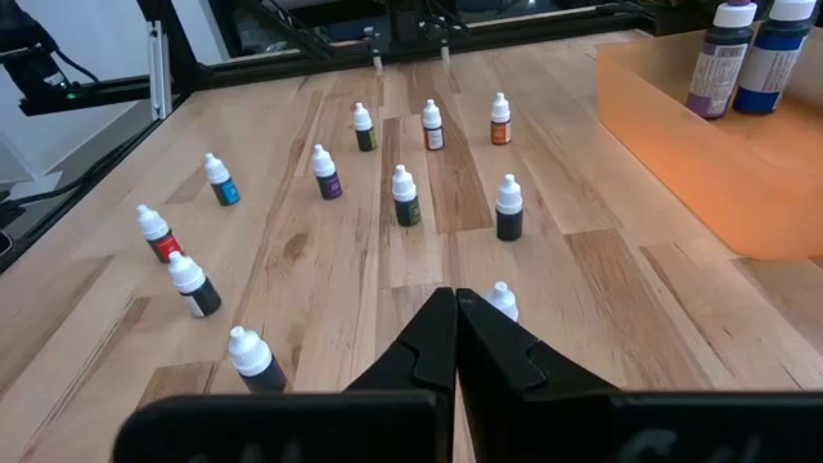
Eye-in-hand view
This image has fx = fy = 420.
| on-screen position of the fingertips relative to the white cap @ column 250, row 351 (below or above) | above |
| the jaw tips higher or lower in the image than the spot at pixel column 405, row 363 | higher |
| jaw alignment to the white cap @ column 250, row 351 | 8.9 cm to the left / 6.9 cm down |
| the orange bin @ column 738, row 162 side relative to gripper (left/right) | right |
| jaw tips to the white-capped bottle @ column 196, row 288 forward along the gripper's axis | 13.8 cm |
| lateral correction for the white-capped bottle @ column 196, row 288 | left |
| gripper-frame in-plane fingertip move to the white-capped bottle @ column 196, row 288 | 14.8 cm to the left / 7.0 cm down |
